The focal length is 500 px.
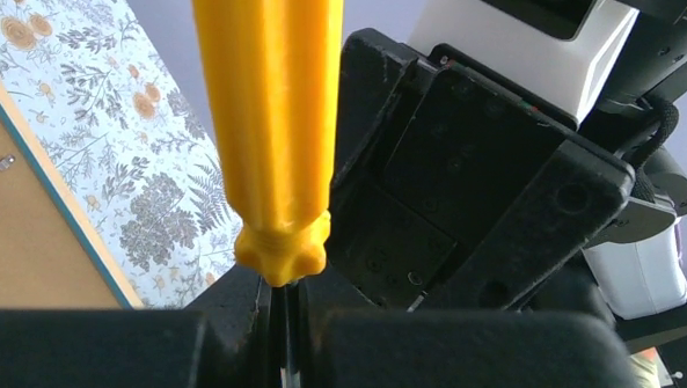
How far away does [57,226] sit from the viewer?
436mm

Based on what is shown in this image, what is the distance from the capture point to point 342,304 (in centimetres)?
8.7

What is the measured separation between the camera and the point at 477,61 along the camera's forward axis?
0.514 feet

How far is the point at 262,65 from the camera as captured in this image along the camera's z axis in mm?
61

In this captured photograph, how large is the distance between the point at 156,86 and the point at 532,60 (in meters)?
0.64

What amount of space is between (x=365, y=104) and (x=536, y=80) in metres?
0.05

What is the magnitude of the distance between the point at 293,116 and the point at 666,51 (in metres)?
0.18

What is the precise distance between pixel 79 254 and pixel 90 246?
13mm

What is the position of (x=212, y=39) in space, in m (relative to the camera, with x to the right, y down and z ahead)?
(-0.016, -0.019, 0.059)

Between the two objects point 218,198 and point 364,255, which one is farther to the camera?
point 218,198

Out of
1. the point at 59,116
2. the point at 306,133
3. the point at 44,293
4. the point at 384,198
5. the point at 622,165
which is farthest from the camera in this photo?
the point at 59,116

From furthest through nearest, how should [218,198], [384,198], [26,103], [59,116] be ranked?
[218,198]
[59,116]
[26,103]
[384,198]

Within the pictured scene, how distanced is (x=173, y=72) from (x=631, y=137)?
73.5cm

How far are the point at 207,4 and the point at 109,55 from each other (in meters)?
0.65

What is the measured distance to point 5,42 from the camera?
469 millimetres

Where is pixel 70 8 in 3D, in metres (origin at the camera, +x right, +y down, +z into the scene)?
(-0.343, -0.232, 0.580)

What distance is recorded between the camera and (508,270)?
0.14 m

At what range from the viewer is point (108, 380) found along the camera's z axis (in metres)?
0.03

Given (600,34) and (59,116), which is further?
(59,116)

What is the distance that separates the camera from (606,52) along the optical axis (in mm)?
148

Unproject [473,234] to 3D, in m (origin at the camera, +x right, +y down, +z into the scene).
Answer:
(0.038, 0.012, 0.154)

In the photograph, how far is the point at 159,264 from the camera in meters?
0.56

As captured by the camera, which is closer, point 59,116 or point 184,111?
point 59,116
